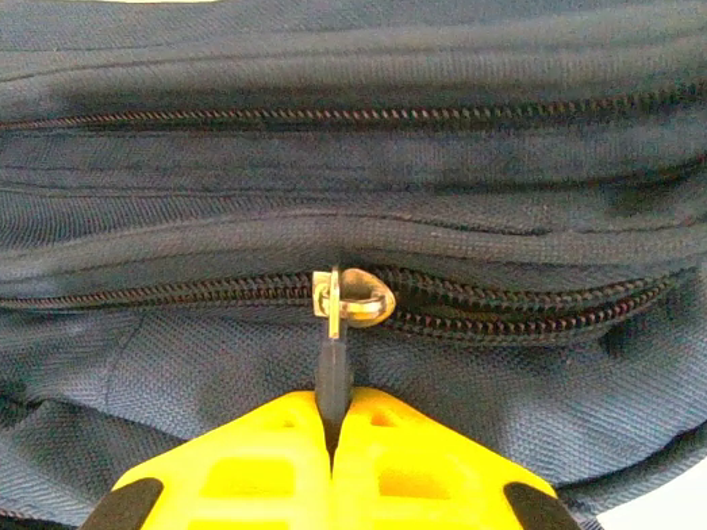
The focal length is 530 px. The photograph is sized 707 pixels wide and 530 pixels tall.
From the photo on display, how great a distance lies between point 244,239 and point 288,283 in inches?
0.44

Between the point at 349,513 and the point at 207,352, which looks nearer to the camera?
the point at 349,513

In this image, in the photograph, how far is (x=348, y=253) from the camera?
8.8 centimetres

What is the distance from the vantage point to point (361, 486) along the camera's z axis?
0.064 metres

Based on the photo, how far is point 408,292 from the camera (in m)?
0.092

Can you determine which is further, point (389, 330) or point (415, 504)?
point (389, 330)

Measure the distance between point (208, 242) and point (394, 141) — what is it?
0.121 ft

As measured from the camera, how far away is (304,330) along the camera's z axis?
0.327 ft

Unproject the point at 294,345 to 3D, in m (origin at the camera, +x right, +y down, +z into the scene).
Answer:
(-0.011, 0.015, 0.099)

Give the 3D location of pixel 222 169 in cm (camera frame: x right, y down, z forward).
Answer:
(-2.5, -1.8, 10.0)

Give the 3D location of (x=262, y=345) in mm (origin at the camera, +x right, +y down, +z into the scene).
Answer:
(-17, 15, 99)

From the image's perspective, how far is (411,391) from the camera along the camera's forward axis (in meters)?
0.098

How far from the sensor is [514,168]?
9.1 cm

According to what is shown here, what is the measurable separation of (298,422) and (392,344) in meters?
0.027

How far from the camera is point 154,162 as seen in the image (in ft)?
0.334

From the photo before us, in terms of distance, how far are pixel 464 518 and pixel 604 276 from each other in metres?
0.049

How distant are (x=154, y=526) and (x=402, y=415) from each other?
0.041 metres

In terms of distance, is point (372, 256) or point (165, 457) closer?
point (165, 457)

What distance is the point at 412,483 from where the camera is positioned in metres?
0.072

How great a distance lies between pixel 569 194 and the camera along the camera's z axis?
0.299ft
